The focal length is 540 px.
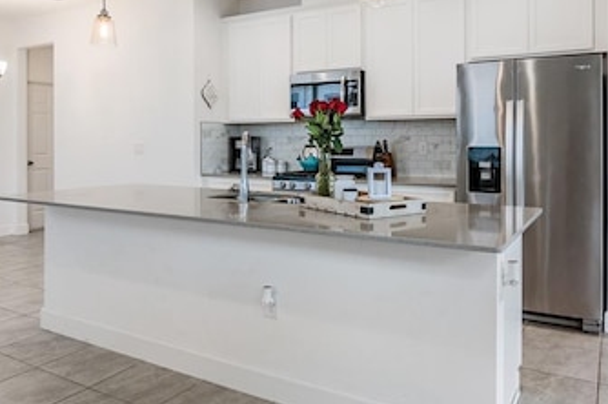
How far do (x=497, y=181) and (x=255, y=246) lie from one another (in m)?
1.87

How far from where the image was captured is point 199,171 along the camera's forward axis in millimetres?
5235

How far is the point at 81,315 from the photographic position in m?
3.42

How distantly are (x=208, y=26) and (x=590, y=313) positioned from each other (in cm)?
417

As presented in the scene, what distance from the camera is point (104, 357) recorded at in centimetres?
315

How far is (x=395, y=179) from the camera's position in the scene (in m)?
4.43

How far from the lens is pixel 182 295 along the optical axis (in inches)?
114

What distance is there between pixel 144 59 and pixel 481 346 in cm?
466

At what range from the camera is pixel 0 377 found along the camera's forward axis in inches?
115

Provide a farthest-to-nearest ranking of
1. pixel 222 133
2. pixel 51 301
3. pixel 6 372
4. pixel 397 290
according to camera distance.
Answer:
1. pixel 222 133
2. pixel 51 301
3. pixel 6 372
4. pixel 397 290

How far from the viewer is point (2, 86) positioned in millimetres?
6757

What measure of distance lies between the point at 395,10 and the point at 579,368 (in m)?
2.99

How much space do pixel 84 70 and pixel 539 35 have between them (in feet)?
15.7

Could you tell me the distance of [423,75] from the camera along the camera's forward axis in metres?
4.31

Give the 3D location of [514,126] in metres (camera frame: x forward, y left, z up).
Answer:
(3.49, -1.40, 0.51)

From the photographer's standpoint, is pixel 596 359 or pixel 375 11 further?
pixel 375 11

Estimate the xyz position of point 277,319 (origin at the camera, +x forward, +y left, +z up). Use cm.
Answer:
(256, 12, -53)

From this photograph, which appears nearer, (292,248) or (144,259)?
(292,248)

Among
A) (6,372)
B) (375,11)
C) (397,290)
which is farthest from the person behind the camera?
(375,11)

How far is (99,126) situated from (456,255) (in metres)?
4.98

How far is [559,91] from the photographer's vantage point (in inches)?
130

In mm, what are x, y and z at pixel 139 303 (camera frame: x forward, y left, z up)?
(3107, 922, -554)

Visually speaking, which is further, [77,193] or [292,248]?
[77,193]
